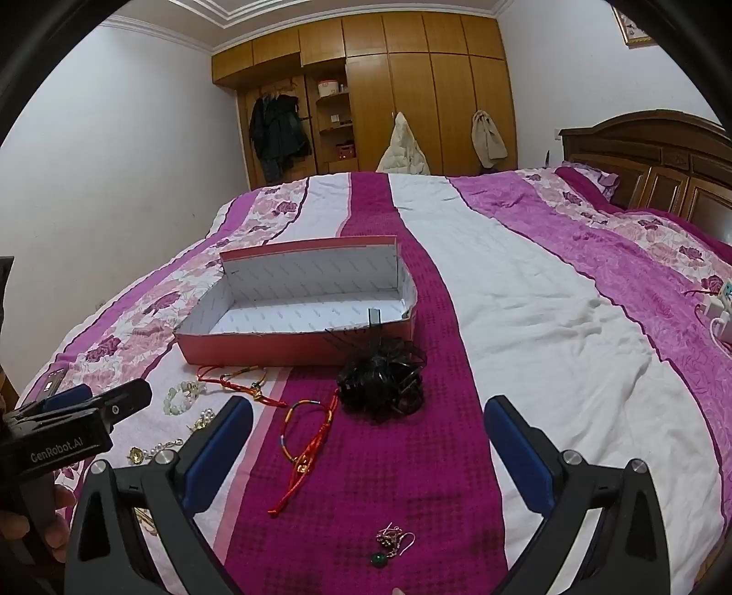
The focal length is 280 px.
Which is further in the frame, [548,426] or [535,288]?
[535,288]

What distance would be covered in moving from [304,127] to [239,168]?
35.43 inches

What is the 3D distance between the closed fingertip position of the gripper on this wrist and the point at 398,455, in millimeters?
87

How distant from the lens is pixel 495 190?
3.353 ft

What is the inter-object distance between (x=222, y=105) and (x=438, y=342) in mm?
3453

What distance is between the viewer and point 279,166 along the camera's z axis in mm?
2747

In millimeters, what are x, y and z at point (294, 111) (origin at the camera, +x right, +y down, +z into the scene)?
(-793, -2301, 2439)

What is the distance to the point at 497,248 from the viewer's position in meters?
0.529

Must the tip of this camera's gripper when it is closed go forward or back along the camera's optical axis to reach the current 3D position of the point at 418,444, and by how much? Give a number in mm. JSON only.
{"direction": "forward", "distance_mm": 62}

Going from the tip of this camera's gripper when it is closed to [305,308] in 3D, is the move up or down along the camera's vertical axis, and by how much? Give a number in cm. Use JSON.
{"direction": "up", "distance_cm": 5.0}

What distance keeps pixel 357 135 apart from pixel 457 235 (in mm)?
2203

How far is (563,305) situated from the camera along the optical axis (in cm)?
31.7

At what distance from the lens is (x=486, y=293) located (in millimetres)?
366

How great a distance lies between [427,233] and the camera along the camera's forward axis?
2.146ft

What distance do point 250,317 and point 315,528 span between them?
303 millimetres

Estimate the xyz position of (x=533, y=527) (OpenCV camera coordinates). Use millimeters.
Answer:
(106, 133, 116)

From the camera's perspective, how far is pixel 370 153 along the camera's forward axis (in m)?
2.304

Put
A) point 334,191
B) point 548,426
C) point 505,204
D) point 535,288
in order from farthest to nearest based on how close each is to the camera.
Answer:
point 334,191 → point 505,204 → point 535,288 → point 548,426

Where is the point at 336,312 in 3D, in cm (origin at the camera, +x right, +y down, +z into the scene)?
(-4.0, -0.7, 37.1)

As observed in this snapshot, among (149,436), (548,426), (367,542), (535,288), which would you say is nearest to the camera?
(367,542)

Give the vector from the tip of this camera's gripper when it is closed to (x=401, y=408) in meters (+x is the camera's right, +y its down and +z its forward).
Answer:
(0.028, 0.038, 0.091)

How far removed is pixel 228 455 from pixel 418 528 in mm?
129

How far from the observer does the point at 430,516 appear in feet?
0.466

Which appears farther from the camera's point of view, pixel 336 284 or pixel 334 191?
pixel 334 191

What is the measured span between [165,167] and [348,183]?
1.690 meters

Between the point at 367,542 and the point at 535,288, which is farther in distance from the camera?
the point at 535,288

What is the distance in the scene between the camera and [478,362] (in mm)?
257
